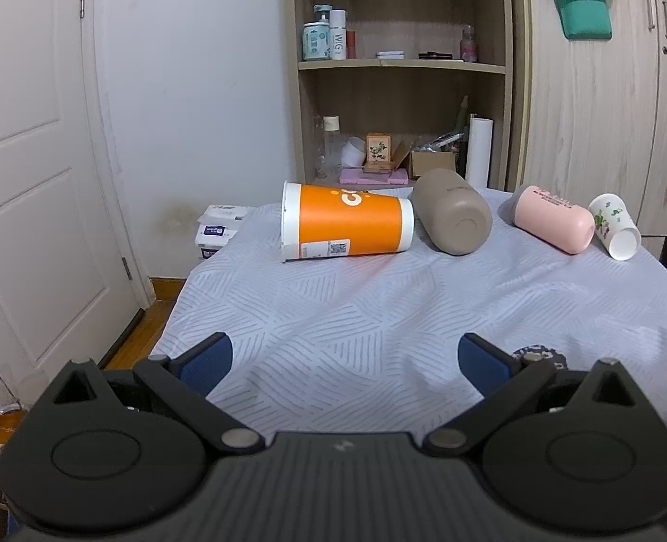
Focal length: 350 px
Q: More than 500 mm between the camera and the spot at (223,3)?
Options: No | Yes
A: Yes
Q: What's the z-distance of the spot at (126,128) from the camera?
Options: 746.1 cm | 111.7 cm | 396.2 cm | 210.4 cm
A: 111.7 cm
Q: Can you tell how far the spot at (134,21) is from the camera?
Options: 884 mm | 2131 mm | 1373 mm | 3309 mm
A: 884 mm
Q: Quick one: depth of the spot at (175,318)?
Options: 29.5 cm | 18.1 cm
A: 29.5 cm
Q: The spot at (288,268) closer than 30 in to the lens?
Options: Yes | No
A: Yes
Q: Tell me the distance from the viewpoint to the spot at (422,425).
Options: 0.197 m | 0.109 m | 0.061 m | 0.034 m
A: 0.197 m
